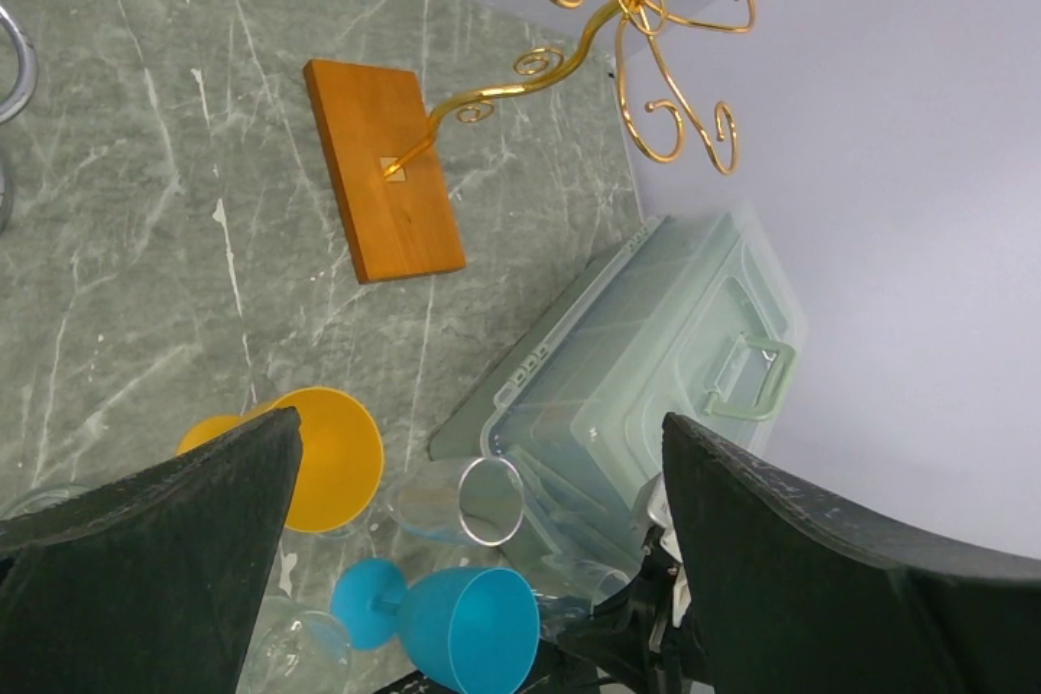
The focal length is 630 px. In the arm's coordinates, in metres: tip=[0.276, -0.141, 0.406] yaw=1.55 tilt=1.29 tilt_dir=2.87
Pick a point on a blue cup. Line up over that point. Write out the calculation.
Blue cup: at (490, 620)
Going straight down, the gripper lands at: (121, 501)
Offset right in the image ~ 0.235 m
Offset up in the image ~ -0.079 m
Image right, in the arm's axes = (cos(yaw), sin(yaw)) = (cos(1.55), sin(1.55)) = (0.021, 1.000)
Image up, in the arm's axes = (-sin(yaw), cos(yaw)) = (-1.000, 0.021)
Move = offset right * image right + offset up * image up = 0.235 * (0.021, 1.000) + (-0.079) * (-1.000, 0.021) = (0.084, 0.233) m
Goal = tip + move = (0.276, -0.141) + (0.084, 0.233) = (0.360, 0.092) m
Length of the move = sqrt(0.084**2 + 0.233**2) = 0.248 m
Lined up to begin with (within 0.02 m)? 0.248 >= 0.02, so no
